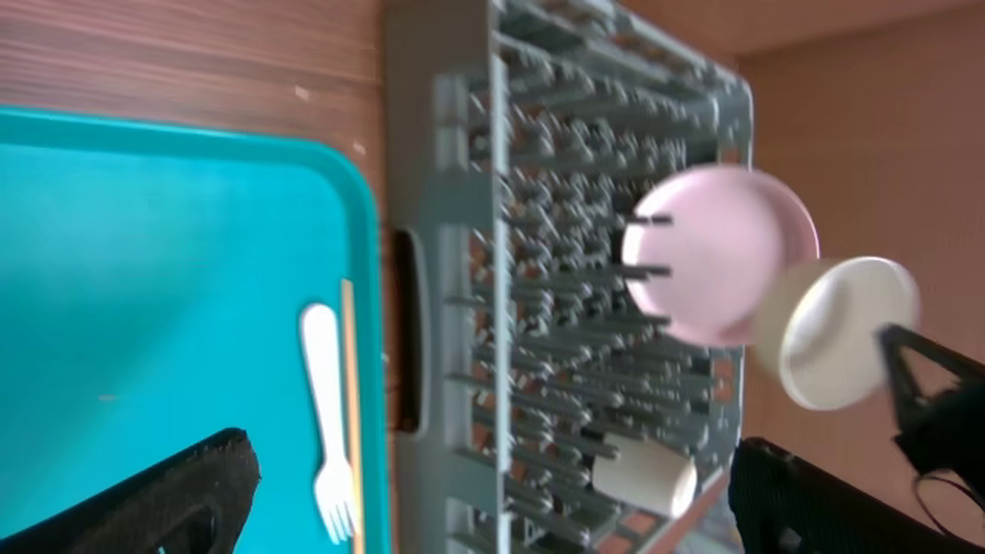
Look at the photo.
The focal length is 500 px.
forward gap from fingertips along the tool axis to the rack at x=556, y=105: 15.2 in
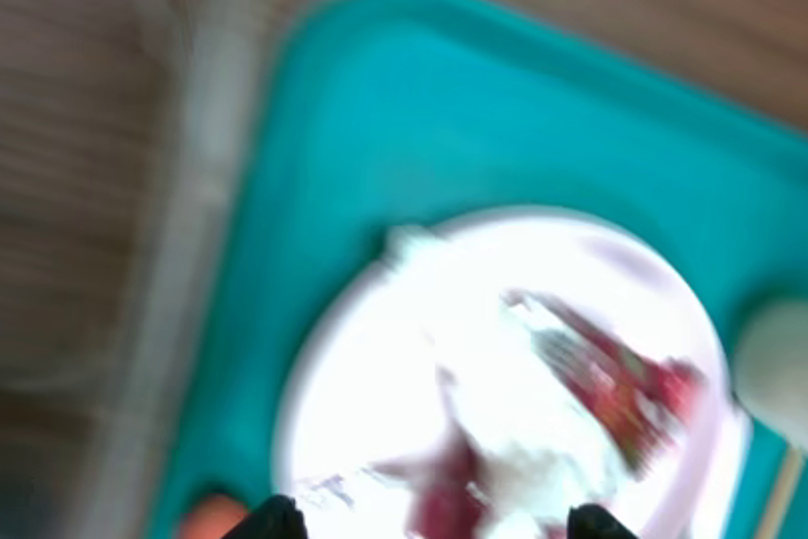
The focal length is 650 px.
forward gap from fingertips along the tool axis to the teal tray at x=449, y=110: 6.9 in
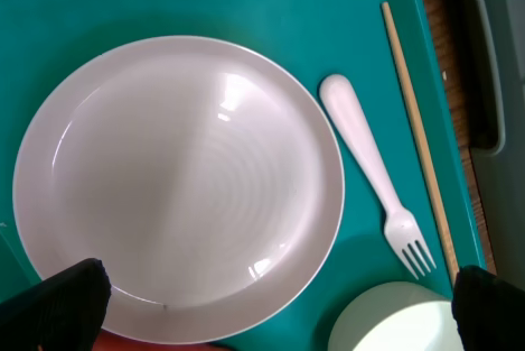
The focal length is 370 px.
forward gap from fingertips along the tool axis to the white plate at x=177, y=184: 4.8 in
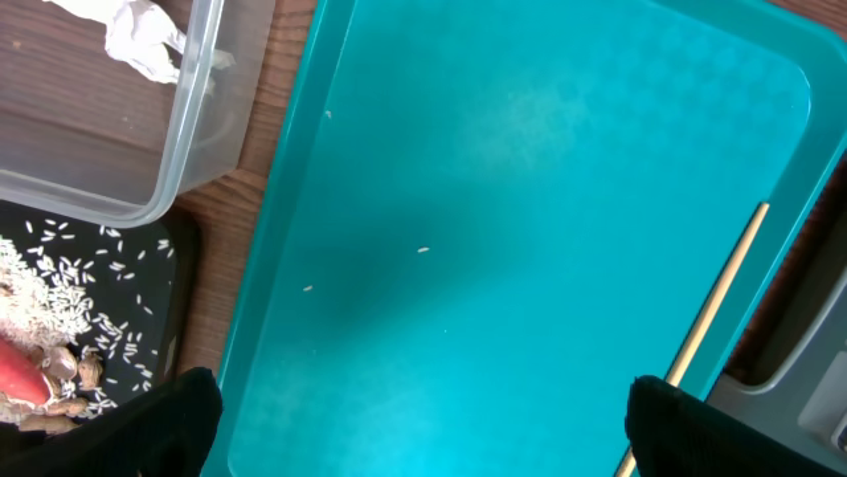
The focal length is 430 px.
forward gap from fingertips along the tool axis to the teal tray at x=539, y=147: 7.1 in
